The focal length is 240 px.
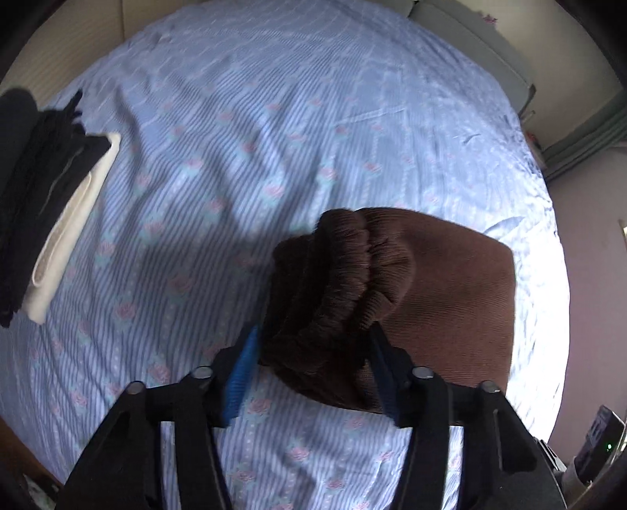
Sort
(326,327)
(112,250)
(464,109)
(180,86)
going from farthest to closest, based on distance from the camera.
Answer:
(464,109), (180,86), (112,250), (326,327)

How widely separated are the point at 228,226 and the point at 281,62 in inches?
13.69

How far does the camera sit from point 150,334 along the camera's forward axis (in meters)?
0.181

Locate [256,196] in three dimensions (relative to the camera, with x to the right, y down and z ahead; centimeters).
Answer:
(-5.6, -7.3, 24.0)

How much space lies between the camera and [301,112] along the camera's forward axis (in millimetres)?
288

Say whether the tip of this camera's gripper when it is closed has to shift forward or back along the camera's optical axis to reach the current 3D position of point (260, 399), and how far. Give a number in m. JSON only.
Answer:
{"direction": "forward", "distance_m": 0.062}

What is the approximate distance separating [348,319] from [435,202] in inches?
11.18

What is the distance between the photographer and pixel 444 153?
35.6 centimetres

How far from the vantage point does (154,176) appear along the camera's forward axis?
0.214 m

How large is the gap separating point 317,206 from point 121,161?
25.4 cm

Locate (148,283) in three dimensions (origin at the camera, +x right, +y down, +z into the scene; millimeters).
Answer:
(-152, 16, 190)

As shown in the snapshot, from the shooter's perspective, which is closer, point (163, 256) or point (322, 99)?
point (163, 256)

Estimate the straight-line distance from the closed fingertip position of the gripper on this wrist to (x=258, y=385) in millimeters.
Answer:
107

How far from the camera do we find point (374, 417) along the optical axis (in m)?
0.215

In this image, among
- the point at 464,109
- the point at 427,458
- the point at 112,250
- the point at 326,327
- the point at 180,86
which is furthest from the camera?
the point at 464,109

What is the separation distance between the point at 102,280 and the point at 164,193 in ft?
0.374

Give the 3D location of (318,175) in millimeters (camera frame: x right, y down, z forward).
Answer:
(10, -105, 265)

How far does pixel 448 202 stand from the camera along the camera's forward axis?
1.047 feet

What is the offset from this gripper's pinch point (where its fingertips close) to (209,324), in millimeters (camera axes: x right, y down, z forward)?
(-89, 16, 67)

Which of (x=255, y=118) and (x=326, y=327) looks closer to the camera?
(x=326, y=327)

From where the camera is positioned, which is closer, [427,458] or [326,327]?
[427,458]

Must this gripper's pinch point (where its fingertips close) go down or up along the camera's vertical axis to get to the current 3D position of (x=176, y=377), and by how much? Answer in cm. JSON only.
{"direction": "down", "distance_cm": 6.6}

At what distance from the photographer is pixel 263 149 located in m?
0.256

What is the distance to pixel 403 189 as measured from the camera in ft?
0.967

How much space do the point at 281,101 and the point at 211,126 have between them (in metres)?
0.109

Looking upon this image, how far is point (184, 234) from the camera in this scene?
0.693 feet

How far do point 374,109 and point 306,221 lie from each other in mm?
255
